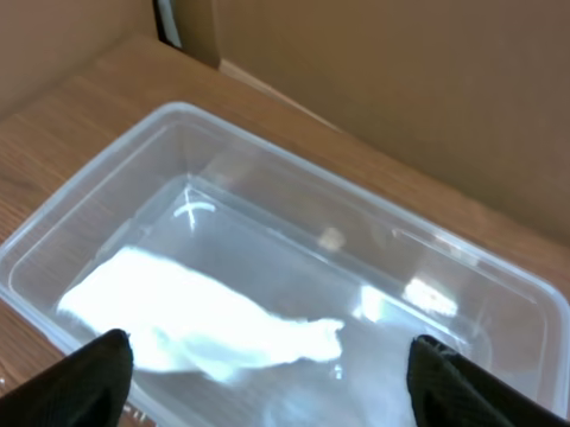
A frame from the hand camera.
what depth is the point at (143,177) at
A) 6.8 inches
B) 12.5 inches
B)
In this image, which is closer: the point at (71,361) or the point at (44,165)?
A) the point at (44,165)
B) the point at (71,361)
B)
In the actual world, the point at (44,165) is how far from the point at (291,222)?
A) 16.8 inches
B) 27.1 inches
C) 6.5 inches
D) 10.4 inches
D)
